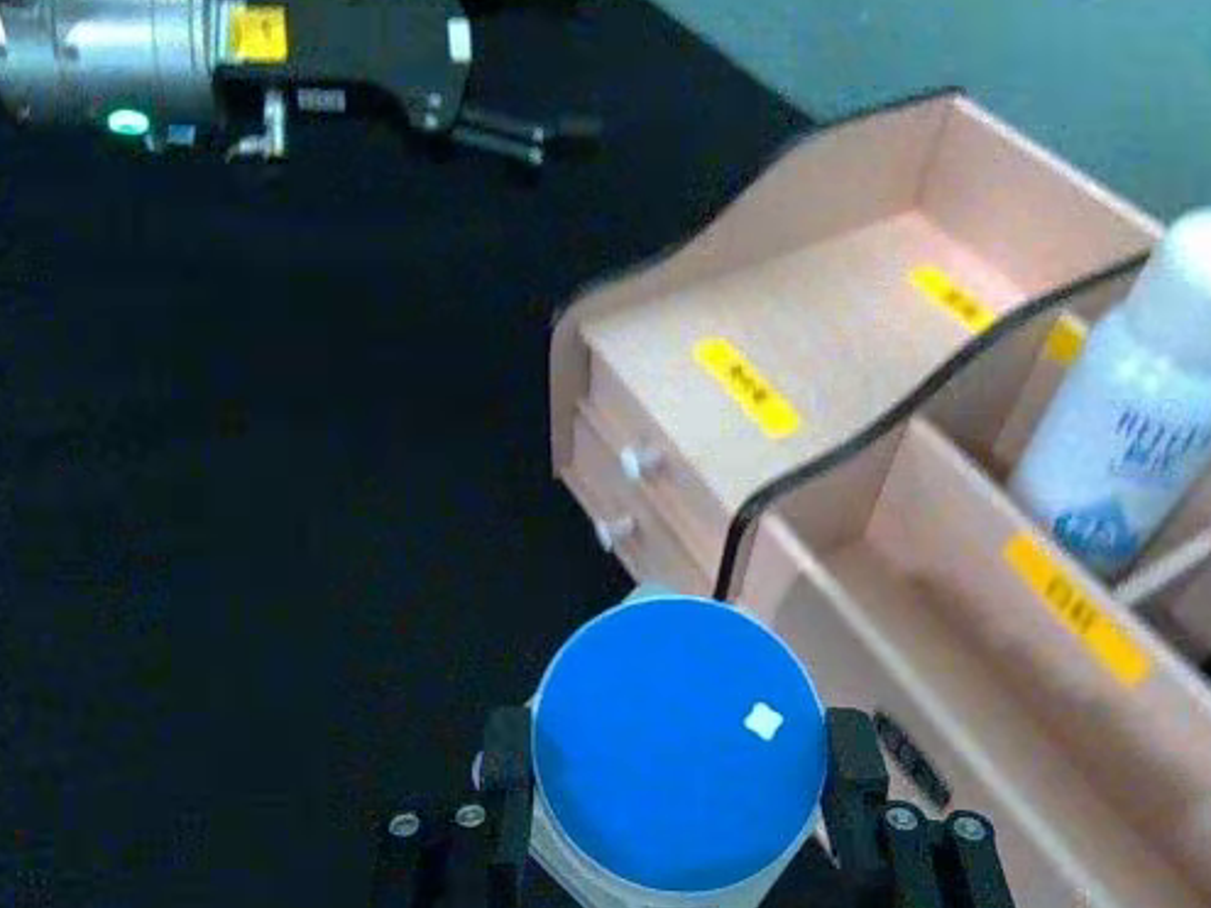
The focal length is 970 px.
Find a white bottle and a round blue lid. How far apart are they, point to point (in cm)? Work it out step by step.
White bottle: at (1165, 378), depth: about 24.2 cm
Round blue lid: at (676, 720), depth: about 15.6 cm
Gap across the image: about 14.1 cm
Depth gap = 24.2 - 15.6 = 8.6 cm
Straight-line distance = sqrt(gap across the image^2 + depth gap^2) = sqrt(14.1^2 + 8.6^2) = 16.5 cm
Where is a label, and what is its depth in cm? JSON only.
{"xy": [720, 358], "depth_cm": 35.1}
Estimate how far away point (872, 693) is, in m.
0.273
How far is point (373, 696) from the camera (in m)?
0.340
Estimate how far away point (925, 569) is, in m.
0.324
